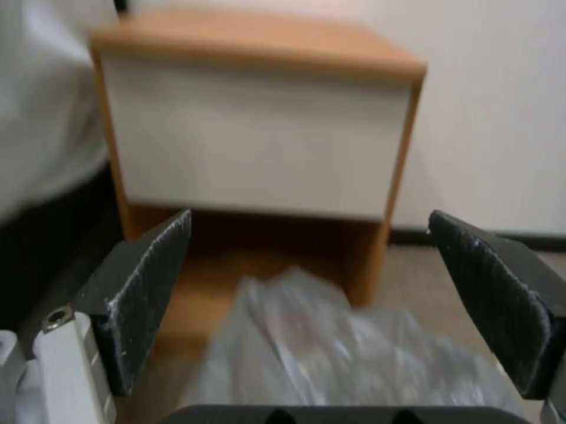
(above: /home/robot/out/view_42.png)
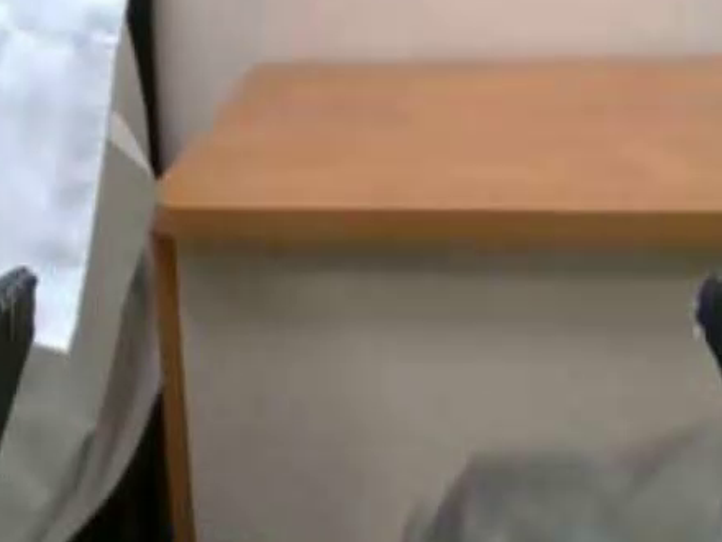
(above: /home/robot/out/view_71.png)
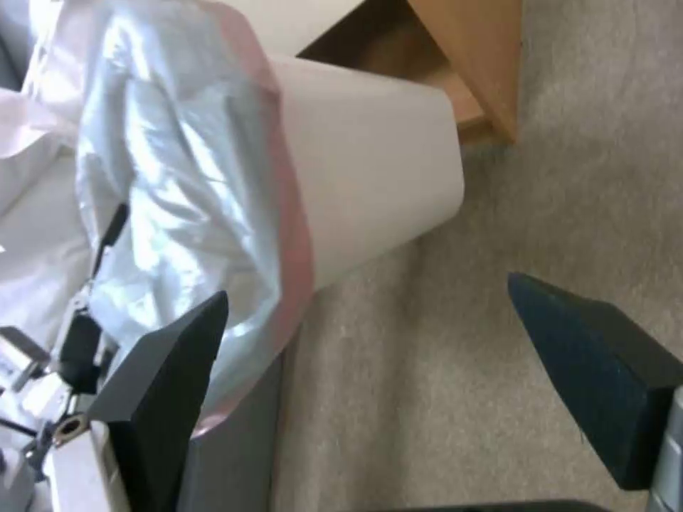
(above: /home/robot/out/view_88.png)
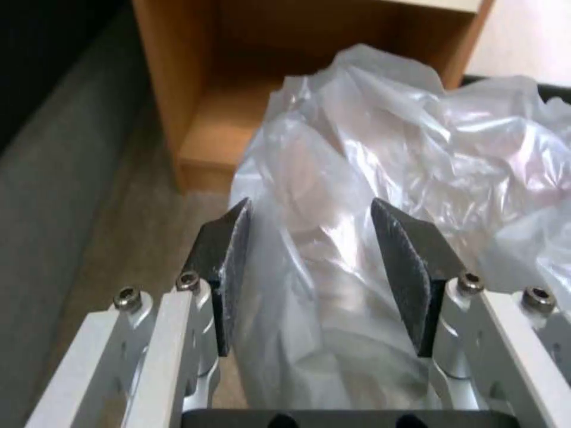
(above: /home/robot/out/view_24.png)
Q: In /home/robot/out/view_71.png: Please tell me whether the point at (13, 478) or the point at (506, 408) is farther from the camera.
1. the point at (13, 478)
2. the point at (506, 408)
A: 2
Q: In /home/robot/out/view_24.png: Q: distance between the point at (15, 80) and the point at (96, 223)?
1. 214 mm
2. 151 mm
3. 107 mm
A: 1
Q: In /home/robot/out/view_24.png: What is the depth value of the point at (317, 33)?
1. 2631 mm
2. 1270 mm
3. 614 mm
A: 3
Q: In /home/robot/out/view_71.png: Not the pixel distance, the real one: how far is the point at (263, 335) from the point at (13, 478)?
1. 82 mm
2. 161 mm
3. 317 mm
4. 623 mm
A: 2
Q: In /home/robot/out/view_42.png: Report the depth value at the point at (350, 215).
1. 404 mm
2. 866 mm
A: 1
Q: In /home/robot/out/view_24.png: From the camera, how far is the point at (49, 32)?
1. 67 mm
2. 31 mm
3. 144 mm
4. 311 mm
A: 4
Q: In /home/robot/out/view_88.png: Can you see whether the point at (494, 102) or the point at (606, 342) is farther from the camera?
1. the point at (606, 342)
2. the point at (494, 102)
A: 2
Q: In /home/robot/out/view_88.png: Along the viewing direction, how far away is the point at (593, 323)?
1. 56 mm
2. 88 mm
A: 2
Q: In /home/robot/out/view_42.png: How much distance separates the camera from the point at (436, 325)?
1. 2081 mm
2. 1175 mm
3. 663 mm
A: 3
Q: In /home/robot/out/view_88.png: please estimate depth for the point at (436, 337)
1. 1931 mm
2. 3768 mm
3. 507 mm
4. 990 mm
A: 3
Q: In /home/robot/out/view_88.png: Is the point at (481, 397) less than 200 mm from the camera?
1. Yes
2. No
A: 2
